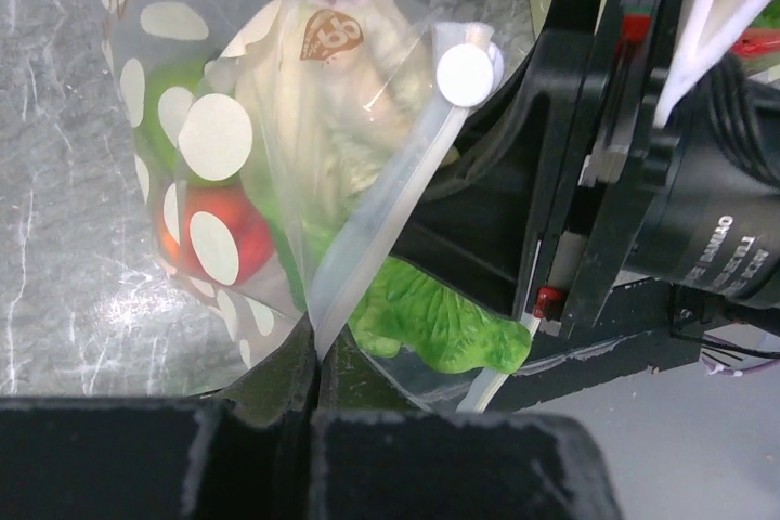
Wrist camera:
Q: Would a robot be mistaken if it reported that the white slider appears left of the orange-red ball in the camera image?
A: Yes
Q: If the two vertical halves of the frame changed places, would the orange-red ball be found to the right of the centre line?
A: Yes
